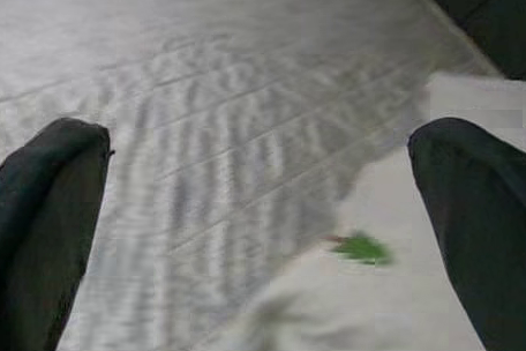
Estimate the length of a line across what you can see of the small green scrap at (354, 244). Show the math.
Real size ≈ 4.8 cm
Opposite edges: (332, 238), (391, 256)
Size in the image = √((391 − 332)² + (256 − 238)²) = 62 px
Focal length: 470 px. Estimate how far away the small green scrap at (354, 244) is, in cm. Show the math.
Distance from the camera = focal length × real size ÷ size in the image = 470 × 4.8 ÷ 62 = 36.4 cm
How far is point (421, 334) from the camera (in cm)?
33.1
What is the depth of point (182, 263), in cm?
50.3
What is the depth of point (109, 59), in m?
0.835
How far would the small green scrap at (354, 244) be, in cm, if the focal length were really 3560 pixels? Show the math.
Distance from the camera = focal length × real size ÷ size in the image = 3560 × 4.8 ÷ 62 = 275.6 cm
